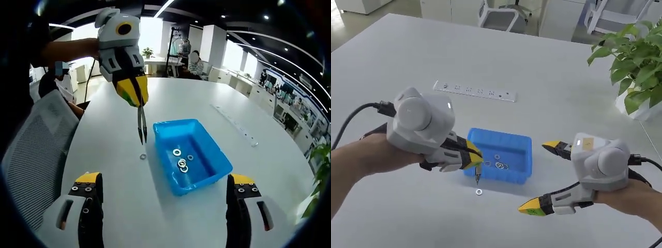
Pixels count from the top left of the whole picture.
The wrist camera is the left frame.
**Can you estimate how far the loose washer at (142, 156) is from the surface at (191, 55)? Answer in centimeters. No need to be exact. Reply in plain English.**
Approximately 230 cm.

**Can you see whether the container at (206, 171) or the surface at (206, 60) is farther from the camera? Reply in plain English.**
Looks like the surface at (206, 60).

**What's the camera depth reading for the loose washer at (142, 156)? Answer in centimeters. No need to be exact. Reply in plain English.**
It's about 24 cm away.

